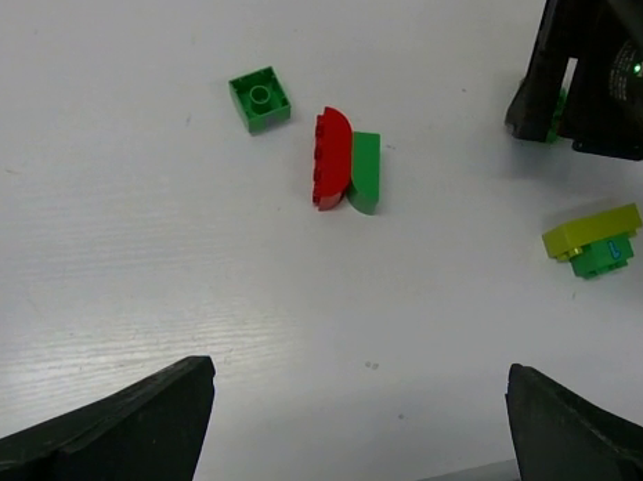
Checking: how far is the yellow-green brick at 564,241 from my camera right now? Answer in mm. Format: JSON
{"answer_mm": 387}
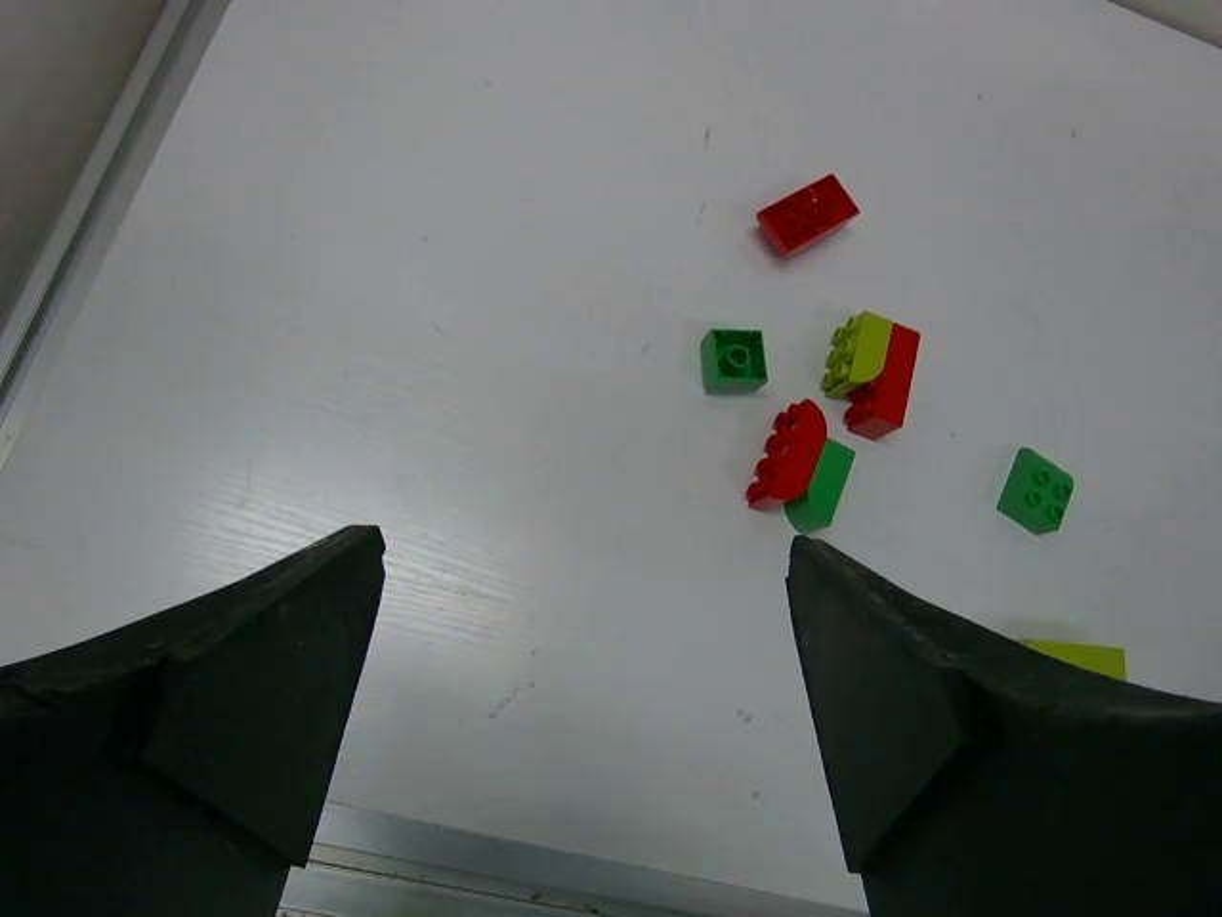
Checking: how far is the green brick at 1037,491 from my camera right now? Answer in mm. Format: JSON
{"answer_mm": 449}
